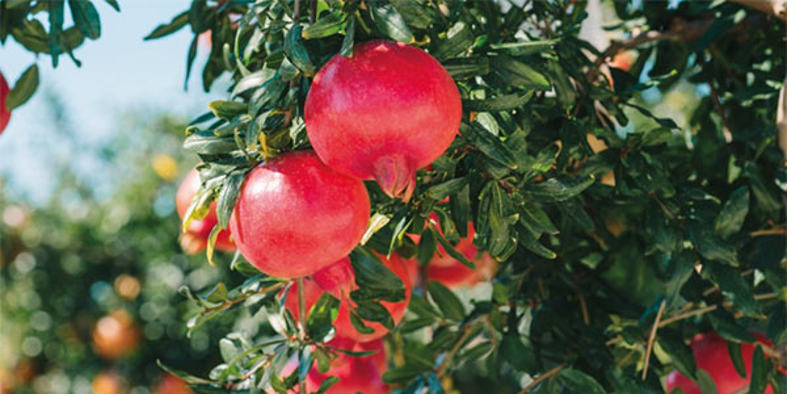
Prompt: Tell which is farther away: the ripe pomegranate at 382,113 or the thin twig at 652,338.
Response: the thin twig

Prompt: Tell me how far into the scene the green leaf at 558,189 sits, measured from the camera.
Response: ~30.4 inches

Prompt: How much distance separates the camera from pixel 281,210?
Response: ~28.1 inches

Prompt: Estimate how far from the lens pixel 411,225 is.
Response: ~31.1 inches

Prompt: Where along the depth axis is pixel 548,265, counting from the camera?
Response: ~39.7 inches

